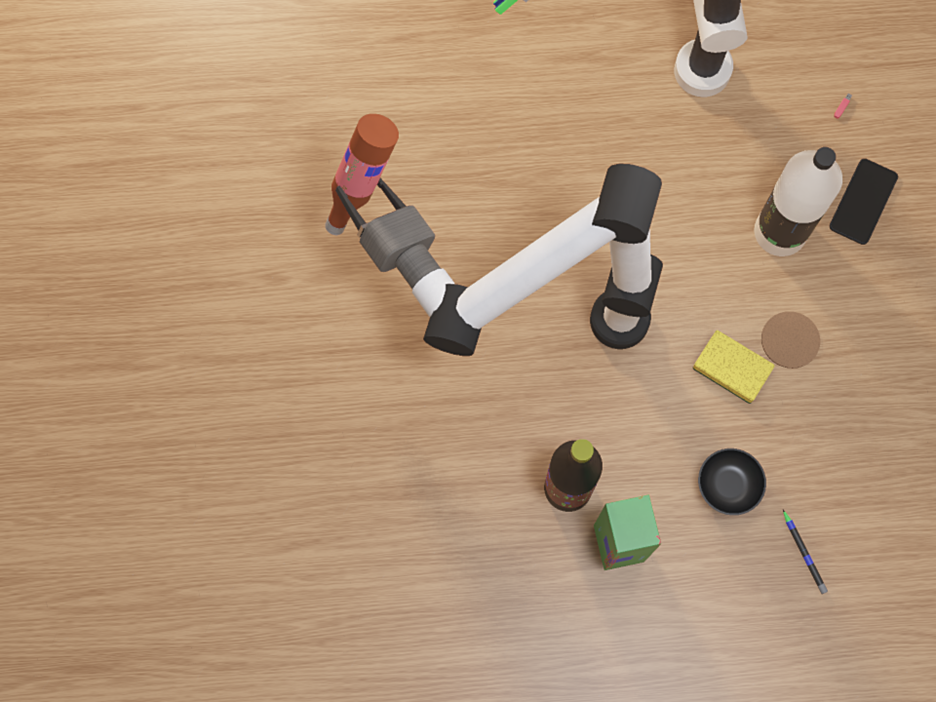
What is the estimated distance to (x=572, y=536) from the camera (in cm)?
222.7

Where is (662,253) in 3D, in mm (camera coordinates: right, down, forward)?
(321, -162, 2352)

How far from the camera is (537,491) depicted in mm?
2246

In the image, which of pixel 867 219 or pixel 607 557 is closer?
pixel 607 557

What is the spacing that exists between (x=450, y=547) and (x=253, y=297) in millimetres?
522

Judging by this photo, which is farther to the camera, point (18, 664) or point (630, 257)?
point (18, 664)

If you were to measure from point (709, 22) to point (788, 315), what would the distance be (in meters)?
0.49

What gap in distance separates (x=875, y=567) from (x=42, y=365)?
4.462 ft

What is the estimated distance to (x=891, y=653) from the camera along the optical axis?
217.8 cm

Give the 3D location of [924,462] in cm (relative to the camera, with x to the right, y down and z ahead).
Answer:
(72.4, 17.7, 225.7)

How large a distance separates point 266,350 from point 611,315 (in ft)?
1.84

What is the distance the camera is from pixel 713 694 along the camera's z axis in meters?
2.16

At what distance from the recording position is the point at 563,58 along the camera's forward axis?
2.45 m

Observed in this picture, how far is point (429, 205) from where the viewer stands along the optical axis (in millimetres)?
2376

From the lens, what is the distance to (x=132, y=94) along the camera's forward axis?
7.977 feet

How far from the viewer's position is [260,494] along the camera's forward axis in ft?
7.37
